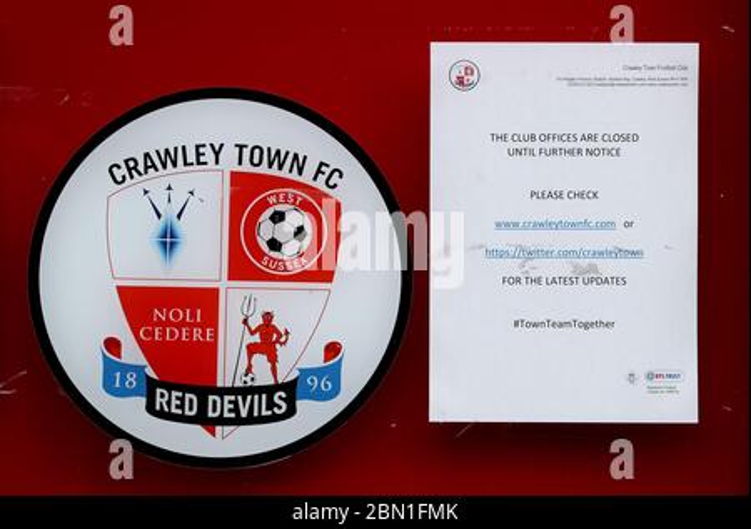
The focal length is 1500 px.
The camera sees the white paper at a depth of 118 centimeters.
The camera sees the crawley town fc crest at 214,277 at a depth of 118 centimeters.
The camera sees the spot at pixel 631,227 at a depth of 118 centimeters.
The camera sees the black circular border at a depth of 117 centimeters.
